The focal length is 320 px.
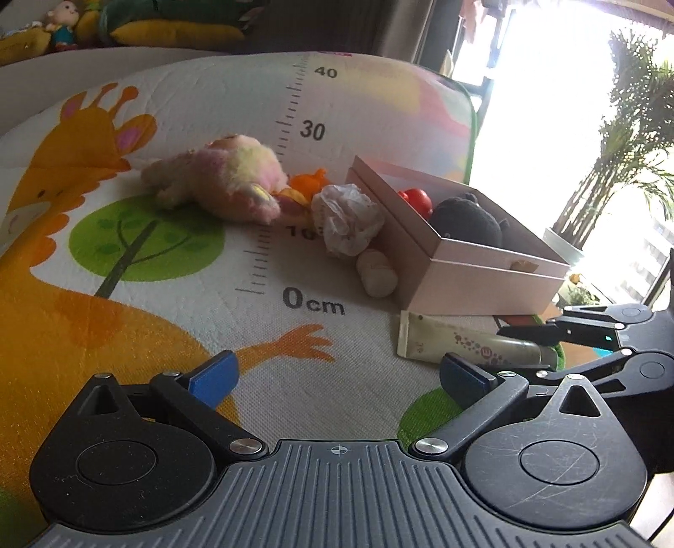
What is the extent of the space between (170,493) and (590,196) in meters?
2.020

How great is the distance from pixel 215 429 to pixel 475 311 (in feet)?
0.816

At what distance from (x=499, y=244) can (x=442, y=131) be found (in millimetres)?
224

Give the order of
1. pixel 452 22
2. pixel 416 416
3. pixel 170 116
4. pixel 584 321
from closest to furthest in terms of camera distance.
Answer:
pixel 416 416 → pixel 584 321 → pixel 170 116 → pixel 452 22

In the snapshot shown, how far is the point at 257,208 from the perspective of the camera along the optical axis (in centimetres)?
23.6

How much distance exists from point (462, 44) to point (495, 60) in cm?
48.4

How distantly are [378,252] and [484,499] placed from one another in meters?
0.219

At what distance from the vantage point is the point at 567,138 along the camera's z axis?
1.699m

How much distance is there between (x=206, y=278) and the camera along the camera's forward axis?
205 millimetres

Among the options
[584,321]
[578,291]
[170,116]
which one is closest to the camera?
[584,321]

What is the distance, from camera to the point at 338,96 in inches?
14.65

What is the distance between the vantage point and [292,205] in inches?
10.74

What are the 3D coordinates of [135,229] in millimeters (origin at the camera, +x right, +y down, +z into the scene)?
(-171, -41, 224)

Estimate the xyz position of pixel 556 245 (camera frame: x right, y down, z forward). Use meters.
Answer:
(1.220, -0.182, 1.442)

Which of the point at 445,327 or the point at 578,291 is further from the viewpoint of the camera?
the point at 578,291

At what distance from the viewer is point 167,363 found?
0.141 metres

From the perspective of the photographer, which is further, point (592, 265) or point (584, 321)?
point (592, 265)

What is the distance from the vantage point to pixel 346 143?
15.42 inches

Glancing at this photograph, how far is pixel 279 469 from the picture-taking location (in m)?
0.053

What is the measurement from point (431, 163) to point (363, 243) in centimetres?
26.5

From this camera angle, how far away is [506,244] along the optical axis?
1.188 feet

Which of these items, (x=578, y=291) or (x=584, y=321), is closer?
(x=584, y=321)

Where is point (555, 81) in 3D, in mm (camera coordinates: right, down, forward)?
(1692, -1534, 1638)
